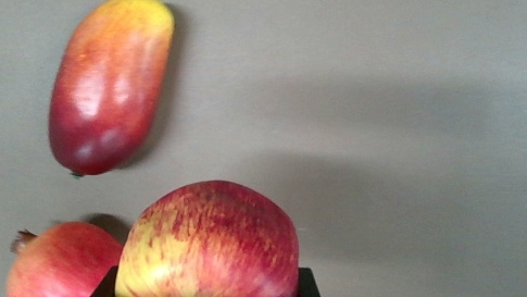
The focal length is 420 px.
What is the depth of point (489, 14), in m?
0.270
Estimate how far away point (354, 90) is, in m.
0.283
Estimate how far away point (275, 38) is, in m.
0.285
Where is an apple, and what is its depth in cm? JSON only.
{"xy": [206, 295], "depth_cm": 12.2}
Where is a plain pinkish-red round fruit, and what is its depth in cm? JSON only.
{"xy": [57, 273], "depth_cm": 25.2}
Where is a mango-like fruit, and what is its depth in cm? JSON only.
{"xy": [108, 85], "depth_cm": 24.8}
